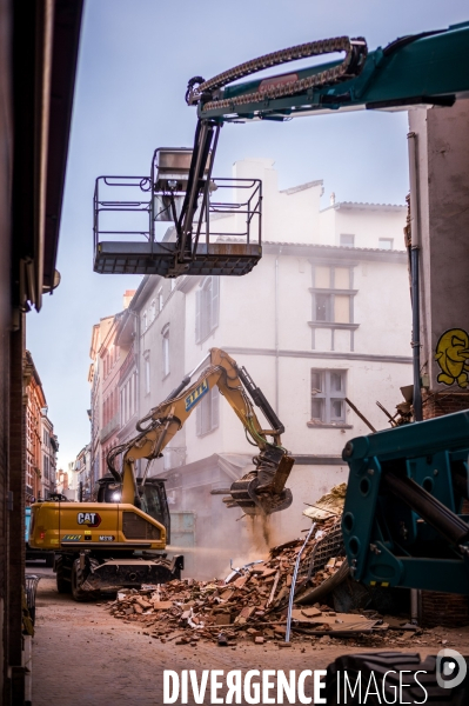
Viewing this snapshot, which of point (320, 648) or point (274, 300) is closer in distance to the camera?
point (320, 648)

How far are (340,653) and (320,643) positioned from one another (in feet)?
2.95

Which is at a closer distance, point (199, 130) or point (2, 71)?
point (2, 71)

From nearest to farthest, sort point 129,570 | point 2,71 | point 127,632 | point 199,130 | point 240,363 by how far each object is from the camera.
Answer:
point 2,71 < point 199,130 < point 127,632 < point 129,570 < point 240,363

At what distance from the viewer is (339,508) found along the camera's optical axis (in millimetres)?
18125

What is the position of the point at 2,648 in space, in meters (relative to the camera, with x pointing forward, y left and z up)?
(8.05, 1.87, -2.39)

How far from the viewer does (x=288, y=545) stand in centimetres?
1856

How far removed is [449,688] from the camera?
226 inches

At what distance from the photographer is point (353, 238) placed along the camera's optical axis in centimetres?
4219

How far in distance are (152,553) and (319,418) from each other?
506 inches

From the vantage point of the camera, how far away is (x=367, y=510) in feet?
20.2

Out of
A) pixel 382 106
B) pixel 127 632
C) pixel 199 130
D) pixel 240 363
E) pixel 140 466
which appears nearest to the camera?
pixel 382 106

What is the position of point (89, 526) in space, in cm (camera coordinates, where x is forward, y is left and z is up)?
(2056, 298, -358)

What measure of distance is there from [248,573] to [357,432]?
1614 cm

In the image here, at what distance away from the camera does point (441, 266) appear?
49.9 feet

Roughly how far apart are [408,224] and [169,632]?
757 centimetres

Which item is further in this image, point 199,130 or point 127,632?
point 127,632

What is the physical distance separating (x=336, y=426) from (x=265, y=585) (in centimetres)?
1678

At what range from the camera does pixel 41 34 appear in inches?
193

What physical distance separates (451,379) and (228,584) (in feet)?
18.2

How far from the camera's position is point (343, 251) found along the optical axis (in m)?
33.6

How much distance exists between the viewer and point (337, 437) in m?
32.6

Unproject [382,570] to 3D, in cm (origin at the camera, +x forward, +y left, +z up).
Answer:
(605, -90, -132)
